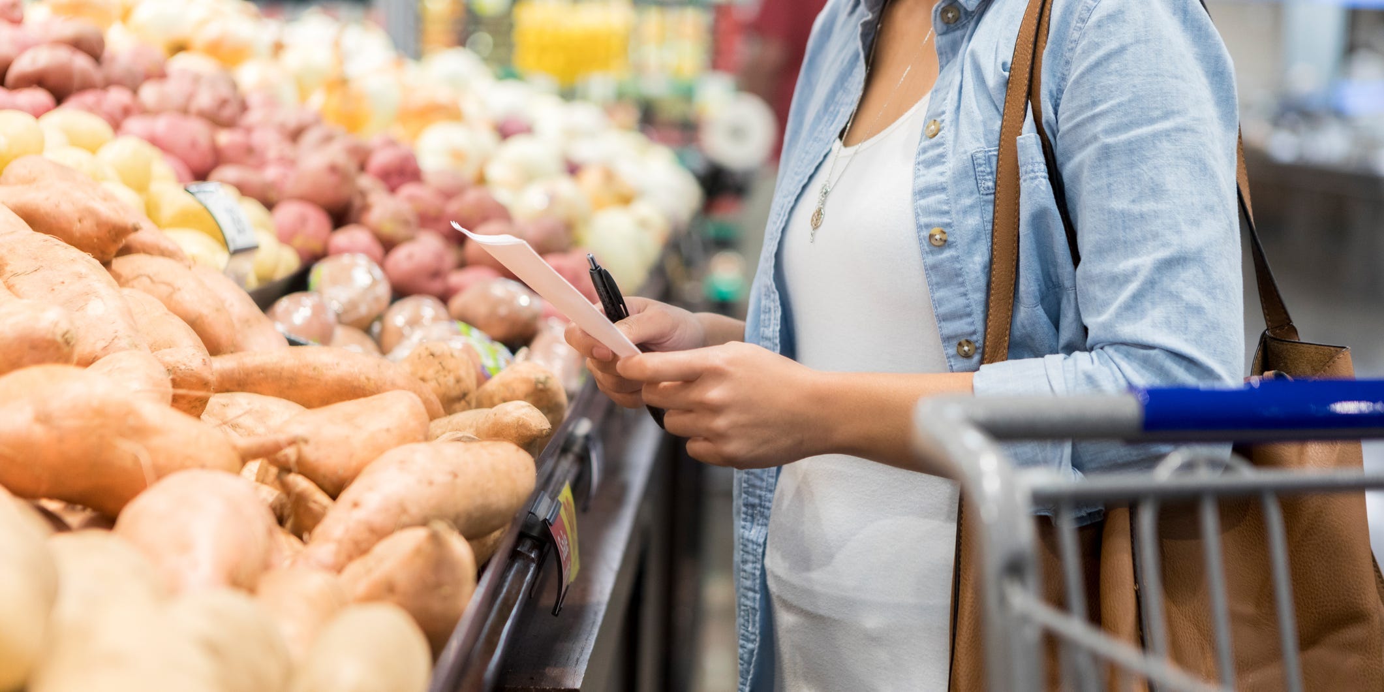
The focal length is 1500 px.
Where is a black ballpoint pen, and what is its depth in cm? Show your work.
Position in the image: (615, 309)
Opposite edges: (588, 252), (661, 427)
Size in the image = √((661 - 588)² + (427 - 252)²) = 190 px
Real size ≈ 13.8 cm
Depth = focal length · real size / size in the image = 1500 · 13.8 / 190 = 108.9 cm
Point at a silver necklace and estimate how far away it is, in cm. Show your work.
Position in the image: (850, 121)
Opposite edges: (808, 239), (928, 29)
Size in the image = √((928 - 808)² + (239 - 29)²) = 242 px
Real size ≈ 18.8 cm
Depth = focal length · real size / size in the image = 1500 · 18.8 / 242 = 116.5 cm
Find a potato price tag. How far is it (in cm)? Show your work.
Position in the image: (565, 540)
Opposite edges: (561, 609), (564, 486)
Size in the image = √((564 - 561)² + (609 - 486)²) = 123 px
Real size ≈ 9.4 cm
Depth = focal length · real size / size in the image = 1500 · 9.4 / 123 = 114.6 cm
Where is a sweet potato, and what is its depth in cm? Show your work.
Position in the image: (317, 377)
Opposite edges: (212, 365), (436, 396)
Size in the image = √((436 - 212)² + (396 - 365)²) = 226 px
Real size ≈ 16.8 cm
Depth = focal length · real size / size in the image = 1500 · 16.8 / 226 = 111.5 cm
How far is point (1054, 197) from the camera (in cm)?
102.2
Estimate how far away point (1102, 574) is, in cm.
99.6
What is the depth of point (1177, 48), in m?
0.974
